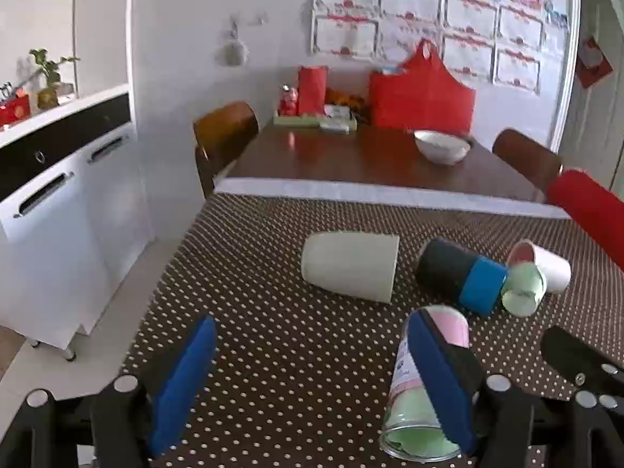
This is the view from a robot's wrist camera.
<question>Is the white bowl at (445, 149) or is the cloth at (278, 462) the farther one from the camera?</question>
<answer>The white bowl</answer>
<question>I'd like to know the width of the white cup at (353, 263). I need it in centimeters. Round it.</question>
<answer>7 cm</answer>
<question>Estimate the distance between the camera and the white cup at (353, 263). I need it in centimeters. Round it.</question>
<answer>37 cm</answer>
<question>length the white cup at (353, 263) please
I need it in centimeters. Round it.</question>
<answer>11 cm</answer>
